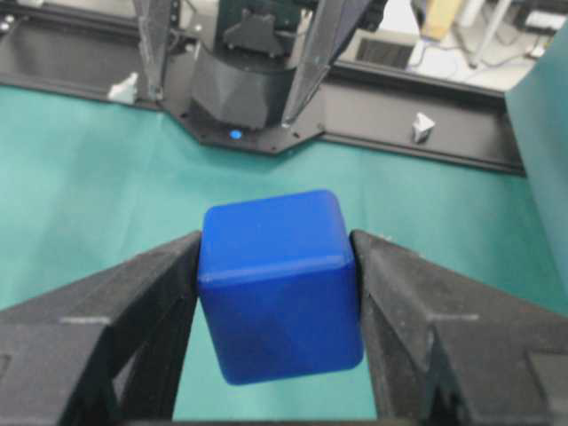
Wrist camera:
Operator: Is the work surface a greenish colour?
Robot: Yes, it's teal green.
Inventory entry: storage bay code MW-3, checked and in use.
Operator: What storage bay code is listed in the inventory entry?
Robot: The storage bay code listed is MW-3.
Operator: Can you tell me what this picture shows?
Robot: A dark two-fingered gripper holds a blue block above a teal surface, with a dark rail and other machinery in the background.
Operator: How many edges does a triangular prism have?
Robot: A triangular prism has nine edges.
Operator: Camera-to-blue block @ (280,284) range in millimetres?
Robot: About 139 millimetres.
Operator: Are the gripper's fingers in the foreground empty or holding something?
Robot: Holding something.
